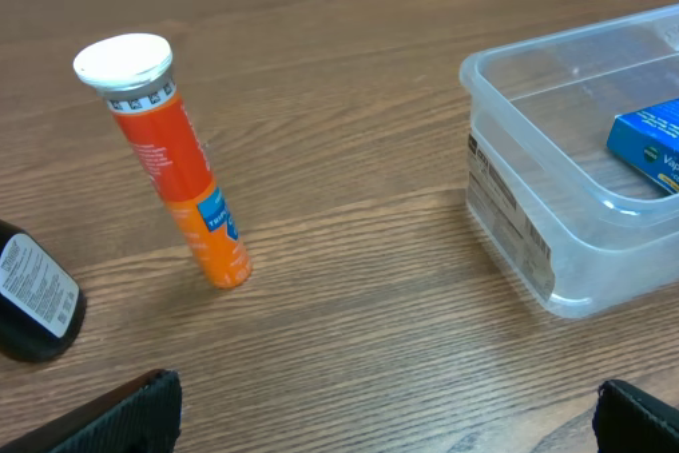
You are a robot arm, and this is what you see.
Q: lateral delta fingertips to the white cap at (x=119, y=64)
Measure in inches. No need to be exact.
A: Left by 4 inches.
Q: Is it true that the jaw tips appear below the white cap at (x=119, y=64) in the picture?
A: Yes.
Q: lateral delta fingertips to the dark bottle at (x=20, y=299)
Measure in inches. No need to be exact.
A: Left by 7 inches.
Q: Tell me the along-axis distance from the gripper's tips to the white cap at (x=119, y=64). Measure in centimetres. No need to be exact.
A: 10 centimetres.
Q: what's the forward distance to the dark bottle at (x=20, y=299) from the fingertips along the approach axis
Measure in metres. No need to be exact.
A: 0.10 metres.
